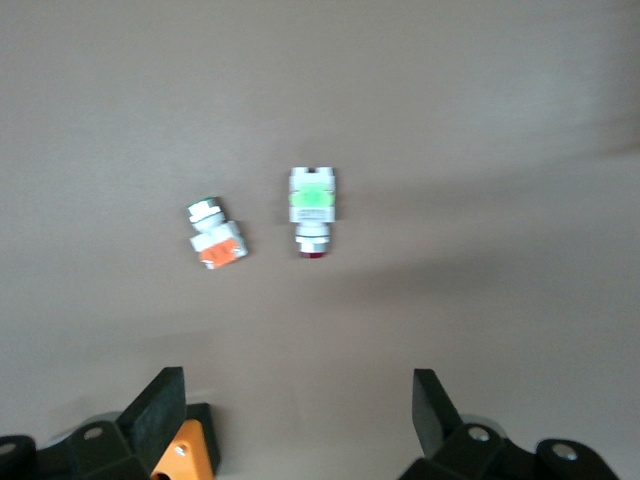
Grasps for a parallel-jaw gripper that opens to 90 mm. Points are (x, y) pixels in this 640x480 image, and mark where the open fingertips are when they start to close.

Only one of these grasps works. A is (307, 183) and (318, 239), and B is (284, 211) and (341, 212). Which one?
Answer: B

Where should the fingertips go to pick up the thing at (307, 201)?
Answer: [[283, 212], [342, 212]]

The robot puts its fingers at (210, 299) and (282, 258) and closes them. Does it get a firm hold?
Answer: No

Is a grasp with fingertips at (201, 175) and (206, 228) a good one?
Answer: No

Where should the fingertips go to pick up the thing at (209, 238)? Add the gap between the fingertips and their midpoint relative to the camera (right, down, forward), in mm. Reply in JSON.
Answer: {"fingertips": [[190, 245], [243, 216]], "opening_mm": 58, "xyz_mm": [-102, -12, 372]}

